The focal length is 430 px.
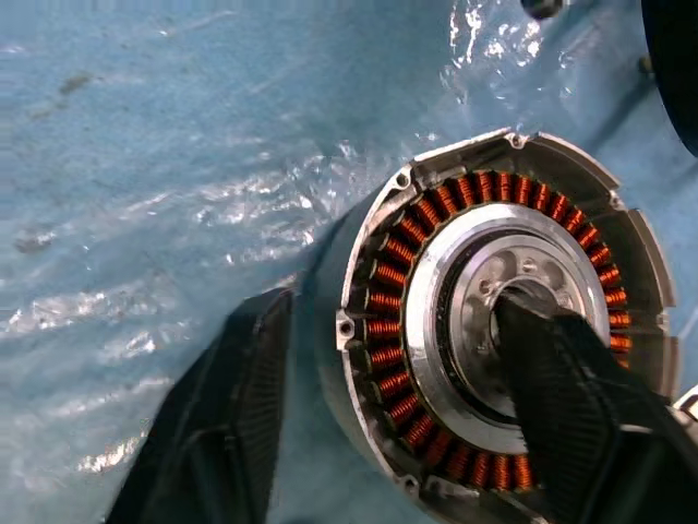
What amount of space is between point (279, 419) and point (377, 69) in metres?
0.103

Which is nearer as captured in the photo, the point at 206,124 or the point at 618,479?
the point at 618,479

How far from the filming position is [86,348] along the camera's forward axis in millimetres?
98

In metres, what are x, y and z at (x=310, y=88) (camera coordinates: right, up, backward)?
(-0.009, 0.050, -0.122)

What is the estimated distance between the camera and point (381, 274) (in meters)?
0.098

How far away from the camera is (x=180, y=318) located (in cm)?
10.5

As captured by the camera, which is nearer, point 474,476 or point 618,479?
point 618,479

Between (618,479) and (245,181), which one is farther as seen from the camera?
(245,181)

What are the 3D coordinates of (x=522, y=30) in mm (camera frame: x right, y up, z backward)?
(64, 83, -151)

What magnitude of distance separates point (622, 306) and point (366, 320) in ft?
0.253

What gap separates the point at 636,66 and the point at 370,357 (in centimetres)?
16.7

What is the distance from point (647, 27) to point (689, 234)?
8.6cm

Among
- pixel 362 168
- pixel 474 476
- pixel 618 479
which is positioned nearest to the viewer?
pixel 618 479

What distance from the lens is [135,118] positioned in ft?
0.346

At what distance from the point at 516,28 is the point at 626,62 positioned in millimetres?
54

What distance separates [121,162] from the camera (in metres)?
0.104

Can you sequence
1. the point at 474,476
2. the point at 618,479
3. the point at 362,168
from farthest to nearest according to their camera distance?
the point at 362,168 > the point at 474,476 > the point at 618,479

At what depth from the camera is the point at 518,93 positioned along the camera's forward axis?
0.487 feet

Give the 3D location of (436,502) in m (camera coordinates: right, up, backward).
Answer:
(0.020, -0.051, -0.092)

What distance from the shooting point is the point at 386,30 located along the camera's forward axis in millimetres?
132

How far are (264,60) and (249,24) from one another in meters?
0.011

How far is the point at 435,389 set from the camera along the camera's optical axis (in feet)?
0.315

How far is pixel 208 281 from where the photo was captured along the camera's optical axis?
108 millimetres
